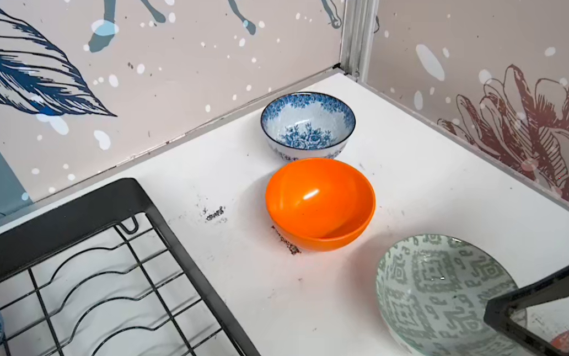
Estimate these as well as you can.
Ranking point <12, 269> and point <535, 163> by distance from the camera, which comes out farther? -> Point <535, 163>
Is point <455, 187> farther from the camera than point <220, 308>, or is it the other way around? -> Point <455, 187>
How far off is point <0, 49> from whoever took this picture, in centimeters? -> 40.2 centimeters
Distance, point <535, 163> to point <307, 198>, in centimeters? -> 35.0 centimeters
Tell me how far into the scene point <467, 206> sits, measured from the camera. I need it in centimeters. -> 45.6 centimeters
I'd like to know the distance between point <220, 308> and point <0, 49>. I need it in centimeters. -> 35.7 centimeters
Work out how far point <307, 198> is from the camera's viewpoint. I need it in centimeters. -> 41.8 centimeters
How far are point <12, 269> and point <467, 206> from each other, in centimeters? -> 50.4 centimeters
